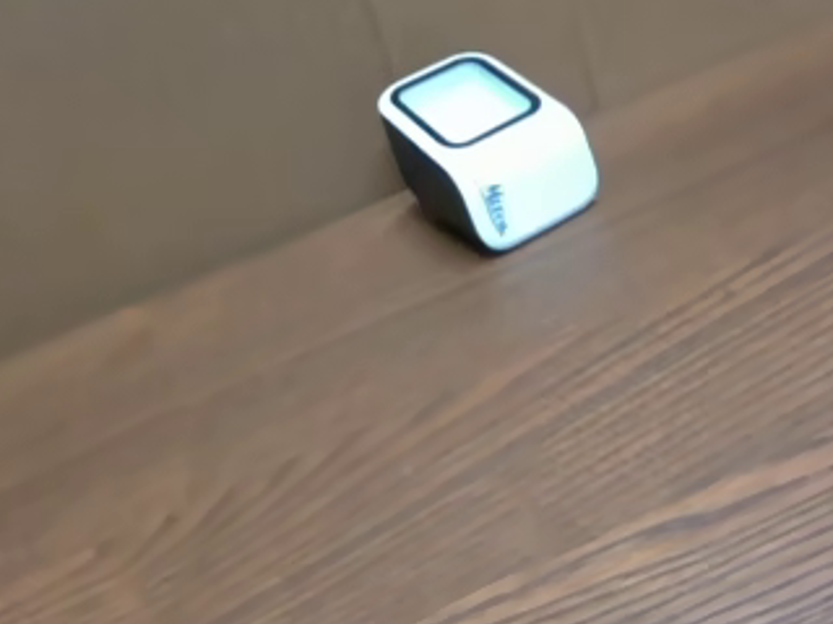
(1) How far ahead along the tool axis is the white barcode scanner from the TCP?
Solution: 406 millimetres
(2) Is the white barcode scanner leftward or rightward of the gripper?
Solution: right
